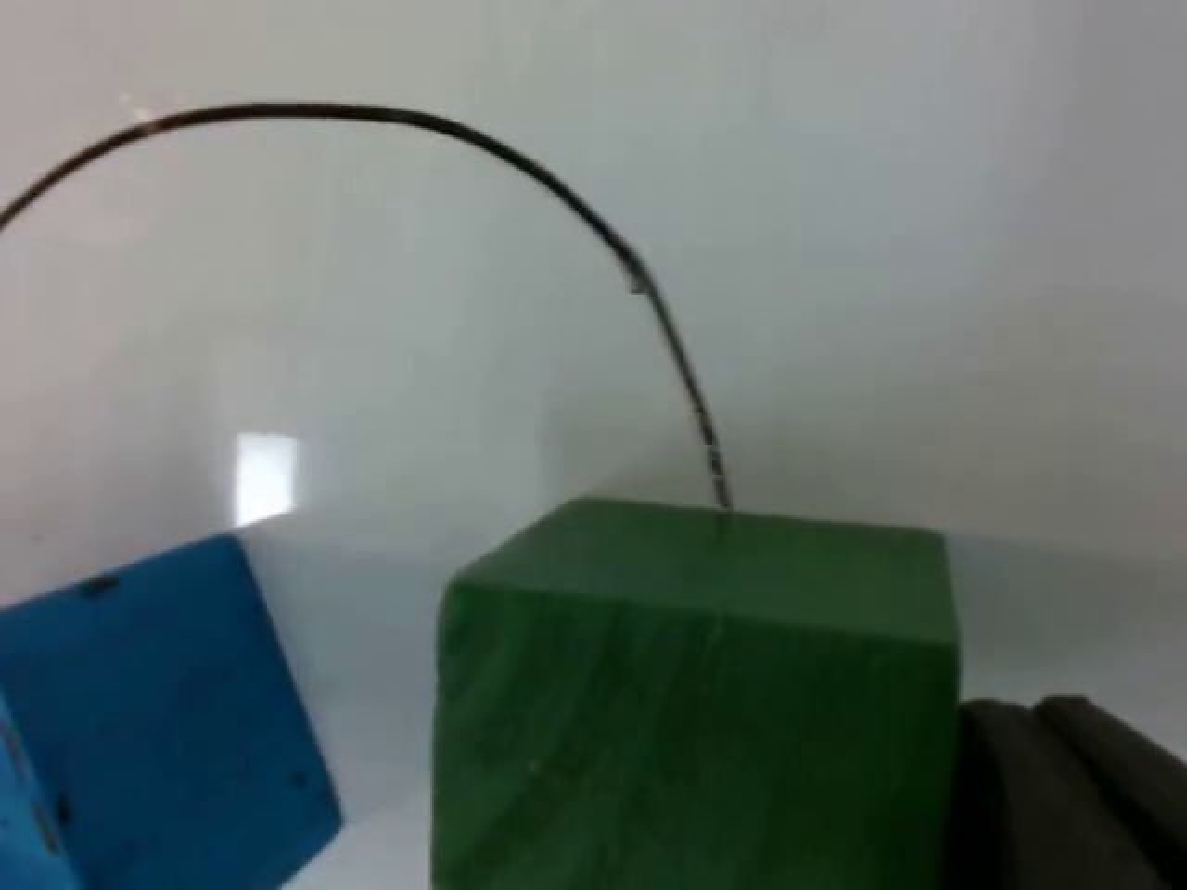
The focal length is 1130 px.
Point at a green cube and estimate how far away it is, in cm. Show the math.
Position in the image: (694, 699)
Edge pixels: (438, 694), (956, 694)
Size in the image = 956 - 438 = 518 px
Actual size ≈ 4.9 cm
Depth = focal length × actual size / size in the image = 1130 × 4.9 / 518 = 10.7 cm
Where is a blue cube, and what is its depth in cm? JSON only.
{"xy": [162, 768], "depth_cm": 14.4}
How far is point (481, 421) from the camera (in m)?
0.162
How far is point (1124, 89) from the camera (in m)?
0.135
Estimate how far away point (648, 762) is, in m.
0.107
